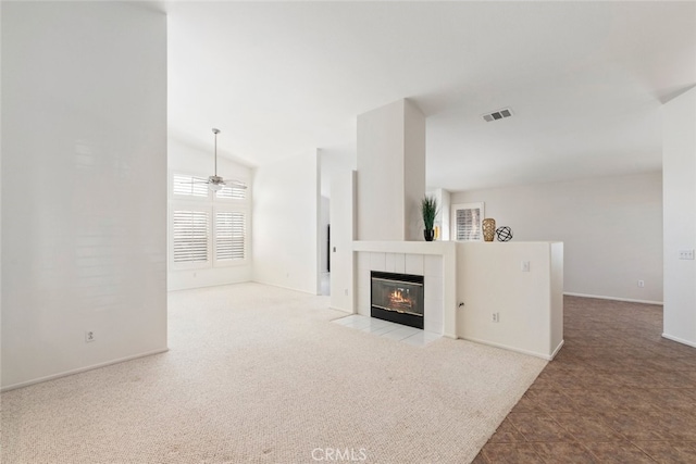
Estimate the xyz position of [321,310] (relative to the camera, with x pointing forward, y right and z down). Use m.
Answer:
(5.11, -0.46, 1.35)

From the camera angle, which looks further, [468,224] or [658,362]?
[468,224]

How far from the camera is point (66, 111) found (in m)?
2.74

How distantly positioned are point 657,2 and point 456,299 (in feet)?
10.6

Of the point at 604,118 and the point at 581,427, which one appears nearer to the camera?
the point at 581,427

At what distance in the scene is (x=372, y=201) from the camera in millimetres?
4664

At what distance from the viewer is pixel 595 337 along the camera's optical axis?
3820 mm

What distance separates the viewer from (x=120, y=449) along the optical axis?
5.76 feet

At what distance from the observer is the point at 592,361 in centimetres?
307

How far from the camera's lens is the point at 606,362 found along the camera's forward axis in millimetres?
3047

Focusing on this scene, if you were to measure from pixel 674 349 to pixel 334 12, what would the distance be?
17.2 feet

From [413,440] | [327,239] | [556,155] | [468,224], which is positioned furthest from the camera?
[327,239]

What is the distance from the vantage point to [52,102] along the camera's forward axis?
2676mm

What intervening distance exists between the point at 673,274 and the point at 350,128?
4930 mm

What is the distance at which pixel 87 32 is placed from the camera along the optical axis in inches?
113

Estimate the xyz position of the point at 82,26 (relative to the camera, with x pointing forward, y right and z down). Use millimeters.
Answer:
(2840, -2544, -1967)

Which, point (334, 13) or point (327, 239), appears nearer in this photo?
point (334, 13)

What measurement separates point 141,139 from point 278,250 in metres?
4.53

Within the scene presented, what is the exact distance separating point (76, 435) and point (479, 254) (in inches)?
153

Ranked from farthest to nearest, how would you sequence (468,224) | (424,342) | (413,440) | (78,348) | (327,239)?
1. (327,239)
2. (468,224)
3. (424,342)
4. (78,348)
5. (413,440)

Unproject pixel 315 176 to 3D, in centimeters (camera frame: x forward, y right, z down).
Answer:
(649, -70, -121)

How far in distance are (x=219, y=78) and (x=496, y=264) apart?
15.0 ft

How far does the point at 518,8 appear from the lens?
261cm
